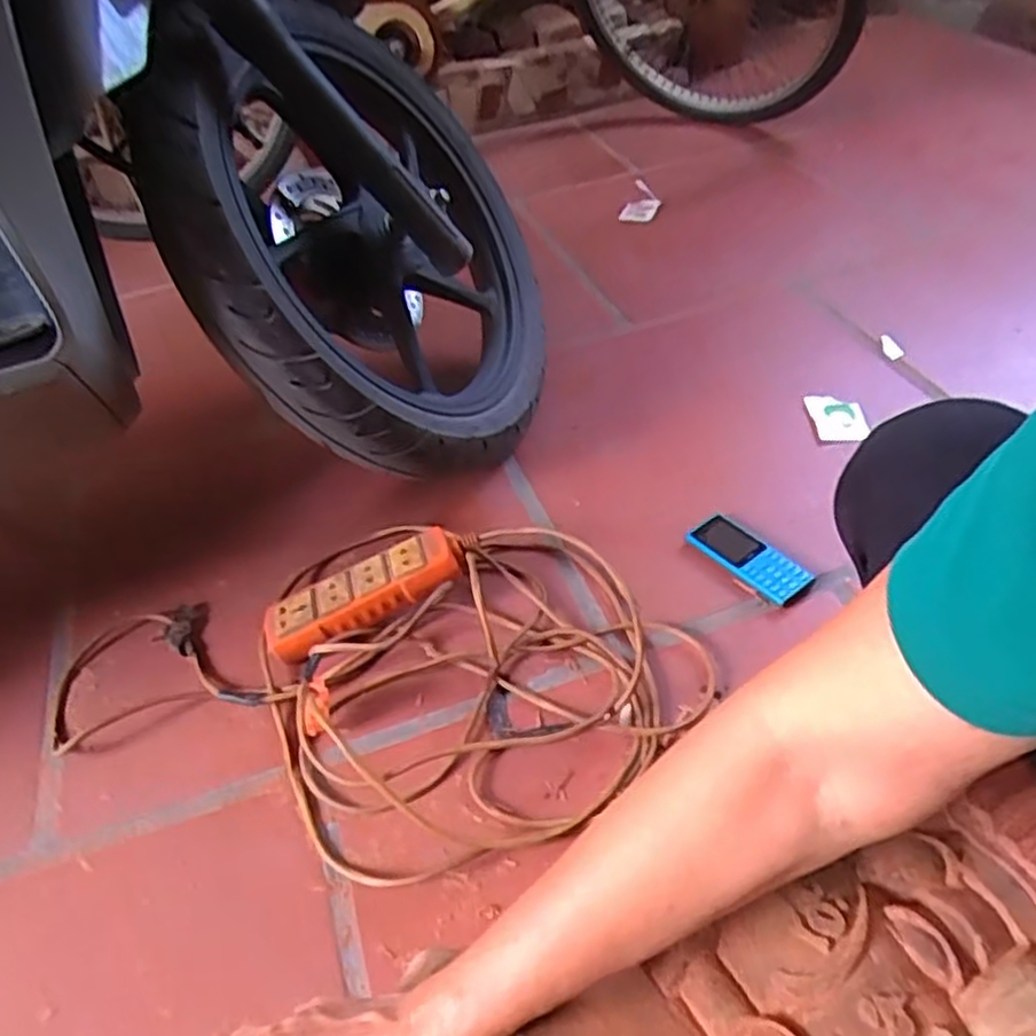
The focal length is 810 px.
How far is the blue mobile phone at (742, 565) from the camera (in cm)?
81.1
